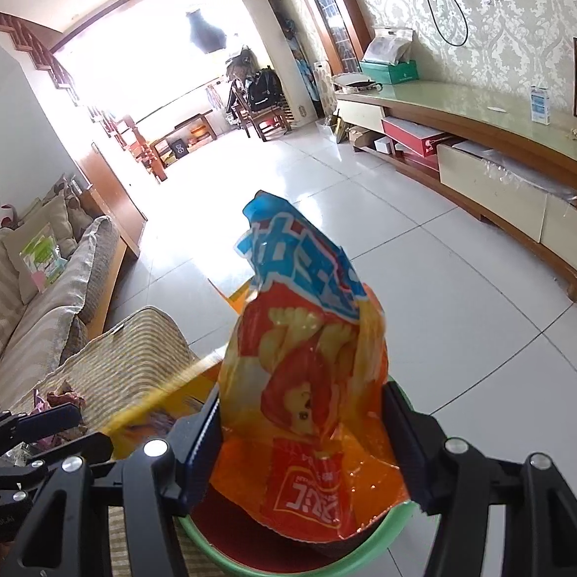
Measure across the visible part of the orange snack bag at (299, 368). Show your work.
True size ≈ 5.6 cm
Opposite edges: (222, 362), (386, 375)
Size in the image = √((386 − 222)² + (375 − 362)²) = 165 px
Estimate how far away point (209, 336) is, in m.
1.04
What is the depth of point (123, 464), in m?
0.06
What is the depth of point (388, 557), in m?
0.45
